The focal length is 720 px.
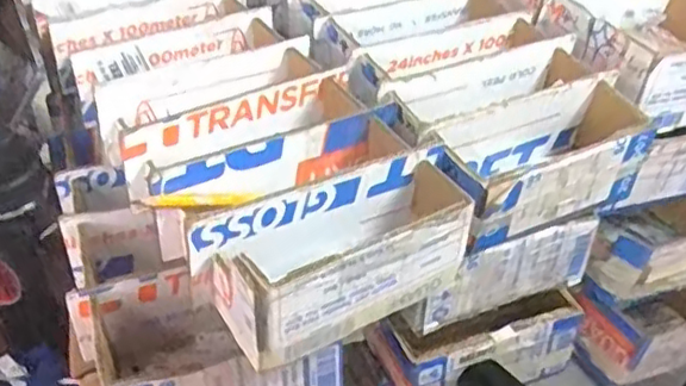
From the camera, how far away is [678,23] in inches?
29.52

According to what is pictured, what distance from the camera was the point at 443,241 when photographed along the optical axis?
0.461 m

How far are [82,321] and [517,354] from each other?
34.5 centimetres

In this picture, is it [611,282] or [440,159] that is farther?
[611,282]

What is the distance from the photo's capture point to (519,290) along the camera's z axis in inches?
23.49

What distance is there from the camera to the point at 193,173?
47.6 centimetres

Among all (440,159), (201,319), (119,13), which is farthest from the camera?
(119,13)

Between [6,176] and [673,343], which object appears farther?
[673,343]

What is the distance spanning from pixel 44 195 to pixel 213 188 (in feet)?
0.609

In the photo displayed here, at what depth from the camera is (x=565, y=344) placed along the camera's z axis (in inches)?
24.26

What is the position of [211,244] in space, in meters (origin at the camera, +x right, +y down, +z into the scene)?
(-0.080, 0.031, 0.439)

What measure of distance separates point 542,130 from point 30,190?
415mm

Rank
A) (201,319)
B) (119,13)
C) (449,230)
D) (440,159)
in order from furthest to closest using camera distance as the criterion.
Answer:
(119,13), (201,319), (440,159), (449,230)

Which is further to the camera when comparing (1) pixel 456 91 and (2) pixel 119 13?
(2) pixel 119 13

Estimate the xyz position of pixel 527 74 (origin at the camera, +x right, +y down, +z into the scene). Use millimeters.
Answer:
(157, -101, 616)

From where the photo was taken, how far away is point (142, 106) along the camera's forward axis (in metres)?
0.569

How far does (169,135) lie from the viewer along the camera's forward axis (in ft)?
1.719

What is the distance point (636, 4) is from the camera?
728 mm

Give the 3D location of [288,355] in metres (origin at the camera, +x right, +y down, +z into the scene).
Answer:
(-0.033, 0.099, 0.442)

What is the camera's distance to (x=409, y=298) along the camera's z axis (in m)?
0.480

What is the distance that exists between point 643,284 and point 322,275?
0.395m

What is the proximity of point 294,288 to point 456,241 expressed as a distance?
0.122 meters

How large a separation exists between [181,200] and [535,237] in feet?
0.883
